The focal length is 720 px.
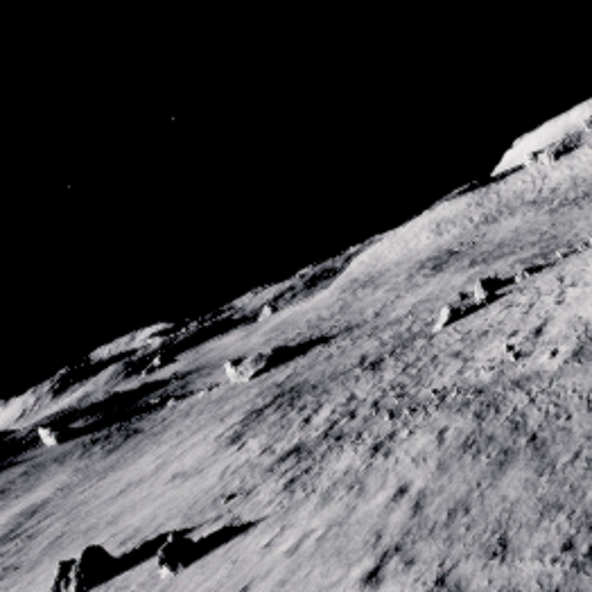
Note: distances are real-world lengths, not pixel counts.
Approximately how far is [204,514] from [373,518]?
499 inches

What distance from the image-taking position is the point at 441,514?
533 inches

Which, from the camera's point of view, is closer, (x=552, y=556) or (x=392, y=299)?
(x=552, y=556)

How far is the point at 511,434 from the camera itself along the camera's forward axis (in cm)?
1544

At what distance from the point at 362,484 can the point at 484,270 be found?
153ft

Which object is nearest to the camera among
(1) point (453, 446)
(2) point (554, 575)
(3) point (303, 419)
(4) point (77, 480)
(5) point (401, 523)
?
(2) point (554, 575)

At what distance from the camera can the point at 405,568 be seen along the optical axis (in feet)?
40.1

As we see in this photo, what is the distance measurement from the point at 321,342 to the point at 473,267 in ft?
56.5

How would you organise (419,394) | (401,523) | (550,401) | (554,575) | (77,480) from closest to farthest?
(554,575)
(401,523)
(550,401)
(419,394)
(77,480)

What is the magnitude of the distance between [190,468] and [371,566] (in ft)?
89.8

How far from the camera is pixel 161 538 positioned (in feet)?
88.2

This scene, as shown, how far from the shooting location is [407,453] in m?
18.8

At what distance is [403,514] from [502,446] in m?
2.53

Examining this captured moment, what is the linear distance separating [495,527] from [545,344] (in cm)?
1105

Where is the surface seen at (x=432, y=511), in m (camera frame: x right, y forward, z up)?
(2.69, 13.91, -4.13)

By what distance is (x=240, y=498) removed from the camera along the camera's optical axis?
1023 inches

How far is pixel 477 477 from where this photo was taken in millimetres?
14200

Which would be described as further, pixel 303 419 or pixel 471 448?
pixel 303 419

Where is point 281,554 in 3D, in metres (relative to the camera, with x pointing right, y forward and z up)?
(-0.20, 16.77, -5.74)

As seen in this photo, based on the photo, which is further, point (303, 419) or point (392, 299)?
point (392, 299)

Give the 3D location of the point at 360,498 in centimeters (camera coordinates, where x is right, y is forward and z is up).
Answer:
(163, 1741, -476)

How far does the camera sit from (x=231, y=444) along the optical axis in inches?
1597

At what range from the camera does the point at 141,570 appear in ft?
78.0
